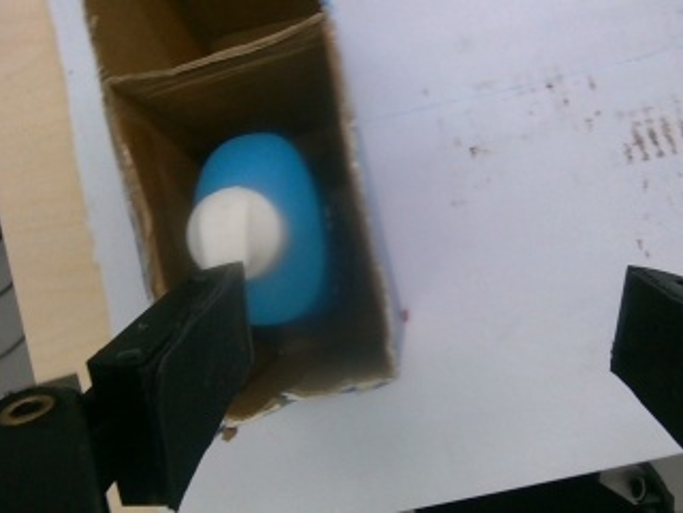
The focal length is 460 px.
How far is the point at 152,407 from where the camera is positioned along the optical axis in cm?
6.7

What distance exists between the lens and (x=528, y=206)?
340mm

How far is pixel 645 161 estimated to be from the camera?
1.081 feet

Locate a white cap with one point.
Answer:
[235, 227]

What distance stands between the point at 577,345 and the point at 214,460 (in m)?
0.29

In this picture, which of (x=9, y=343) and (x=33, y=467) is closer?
(x=33, y=467)

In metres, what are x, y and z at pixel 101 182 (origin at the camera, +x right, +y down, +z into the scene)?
(-0.188, -0.058, 0.384)

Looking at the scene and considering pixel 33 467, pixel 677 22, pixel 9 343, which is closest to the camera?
pixel 33 467

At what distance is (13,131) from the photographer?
40.9cm

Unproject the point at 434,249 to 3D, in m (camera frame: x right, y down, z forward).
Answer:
(0.071, -0.006, 0.349)

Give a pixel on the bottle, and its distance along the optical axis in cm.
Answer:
(276, 240), 16.6 cm

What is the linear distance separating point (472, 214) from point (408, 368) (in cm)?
12.7

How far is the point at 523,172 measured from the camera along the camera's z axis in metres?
0.34

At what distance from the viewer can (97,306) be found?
400 millimetres

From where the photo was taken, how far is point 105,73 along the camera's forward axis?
0.661 ft

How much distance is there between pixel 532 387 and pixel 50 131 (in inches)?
17.29

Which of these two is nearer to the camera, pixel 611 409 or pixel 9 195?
pixel 611 409

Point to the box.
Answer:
(366, 266)

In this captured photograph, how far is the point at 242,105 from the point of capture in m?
0.26

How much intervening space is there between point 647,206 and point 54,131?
1.566 feet
